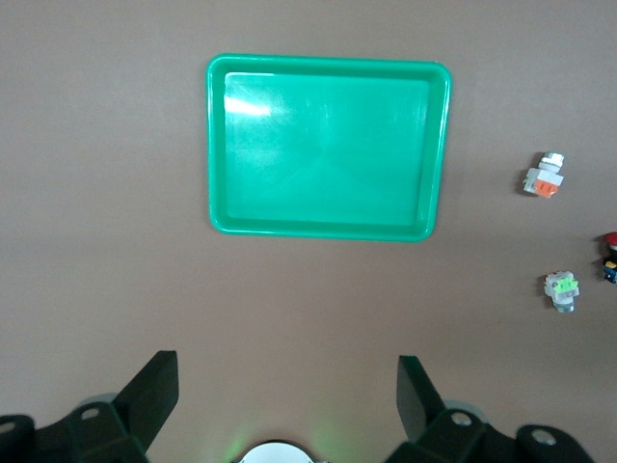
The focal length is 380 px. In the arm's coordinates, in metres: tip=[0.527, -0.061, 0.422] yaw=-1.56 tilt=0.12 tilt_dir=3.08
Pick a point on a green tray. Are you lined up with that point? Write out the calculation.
Green tray: pixel (326, 145)
Where the gripper would land: (307, 217)
Gap right in the image ≈ 0.030 m
Gap up in the image ≈ 0.110 m
Image right, in the arm's axes = (cos(yaw), sin(yaw)) = (cos(-1.56), sin(-1.56)) = (0.011, -1.000)
Image up, in the arm's axes = (-sin(yaw), cos(yaw)) = (1.000, 0.011)
Move = gap right × image right + gap up × image up = 0.030 × (0.011, -1.000) + 0.110 × (1.000, 0.011) = (0.110, -0.029) m
Target = tip + move = (0.527, -0.061) + (0.110, -0.029) = (0.637, -0.090) m
Distance to move = √(0.110² + (-0.029)²) = 0.114 m
Lined up (within 0.02 m)? 0.114 ≥ 0.02, so no
